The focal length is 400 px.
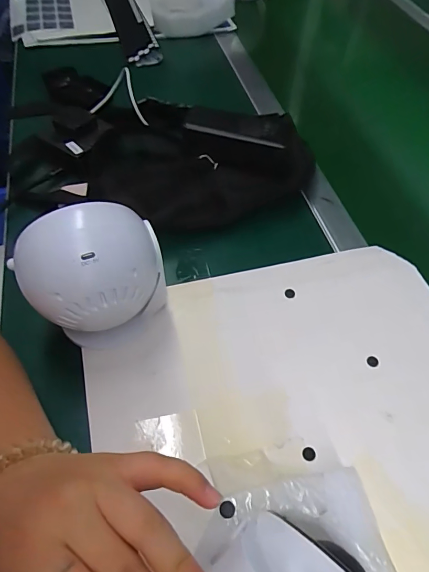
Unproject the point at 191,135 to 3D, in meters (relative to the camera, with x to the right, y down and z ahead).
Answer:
(-0.027, -0.182, 0.502)

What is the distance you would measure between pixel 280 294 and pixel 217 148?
0.21 metres

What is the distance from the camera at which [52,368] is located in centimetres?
39.6

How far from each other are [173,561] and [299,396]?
0.658ft

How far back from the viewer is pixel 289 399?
342mm

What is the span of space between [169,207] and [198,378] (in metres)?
0.20

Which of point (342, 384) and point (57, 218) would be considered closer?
point (57, 218)

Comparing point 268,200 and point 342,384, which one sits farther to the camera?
point 268,200

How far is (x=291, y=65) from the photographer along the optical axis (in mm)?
1015

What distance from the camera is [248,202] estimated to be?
452mm

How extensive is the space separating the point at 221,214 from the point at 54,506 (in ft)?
1.11

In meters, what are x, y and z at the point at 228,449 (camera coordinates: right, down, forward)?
(0.011, 0.128, 0.309)

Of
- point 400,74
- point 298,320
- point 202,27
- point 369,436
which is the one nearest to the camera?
point 369,436

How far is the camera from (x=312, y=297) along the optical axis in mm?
408

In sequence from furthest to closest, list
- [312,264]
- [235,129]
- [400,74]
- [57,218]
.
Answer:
[400,74]
[235,129]
[312,264]
[57,218]

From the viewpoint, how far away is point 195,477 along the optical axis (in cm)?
19.3

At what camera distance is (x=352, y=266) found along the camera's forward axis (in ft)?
1.40

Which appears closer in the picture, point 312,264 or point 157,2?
point 312,264

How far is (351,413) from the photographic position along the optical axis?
0.33 m

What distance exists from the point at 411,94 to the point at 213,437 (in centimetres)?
141.0

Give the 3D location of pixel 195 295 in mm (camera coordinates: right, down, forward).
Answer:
(-19, 11, 408)

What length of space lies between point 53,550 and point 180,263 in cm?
30.5

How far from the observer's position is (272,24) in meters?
0.88
